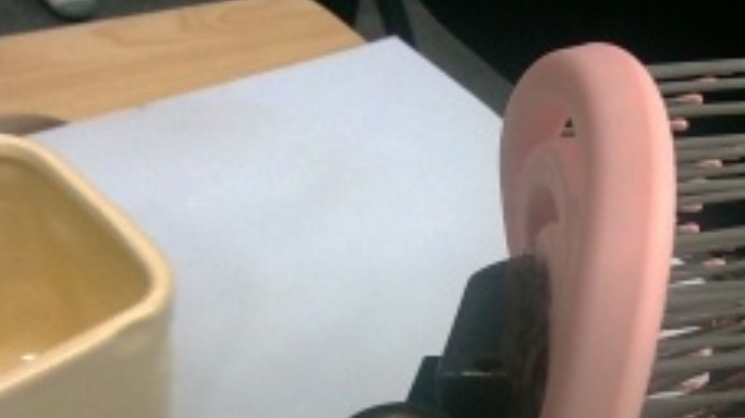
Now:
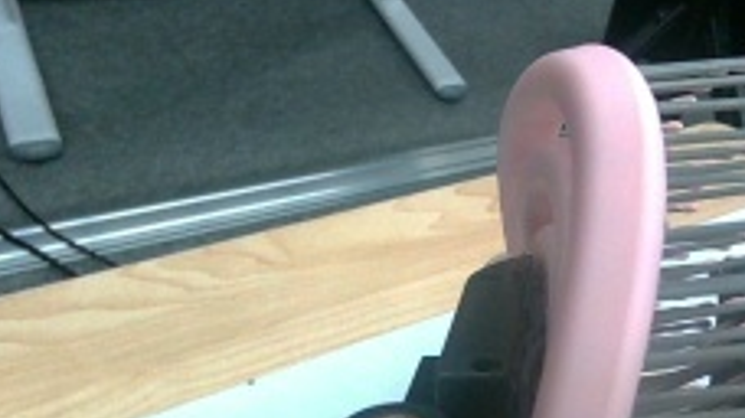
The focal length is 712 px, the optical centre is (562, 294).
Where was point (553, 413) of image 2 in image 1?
moved
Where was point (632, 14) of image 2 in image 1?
out of view
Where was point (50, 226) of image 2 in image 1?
out of view
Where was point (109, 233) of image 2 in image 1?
out of view
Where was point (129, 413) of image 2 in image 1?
out of view
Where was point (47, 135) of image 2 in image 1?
out of view
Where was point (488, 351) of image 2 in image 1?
on the gripper
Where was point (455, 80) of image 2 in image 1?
out of view
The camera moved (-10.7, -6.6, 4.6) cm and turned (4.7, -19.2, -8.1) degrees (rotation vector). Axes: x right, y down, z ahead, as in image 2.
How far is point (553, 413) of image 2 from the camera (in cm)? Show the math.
Match in image 1: it moved, so can't triangulate
Depth by eye ≈ 6.2 cm
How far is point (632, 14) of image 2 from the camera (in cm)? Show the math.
Match in image 1: out of view, so can't triangulate
Depth by eye ≈ 139.6 cm
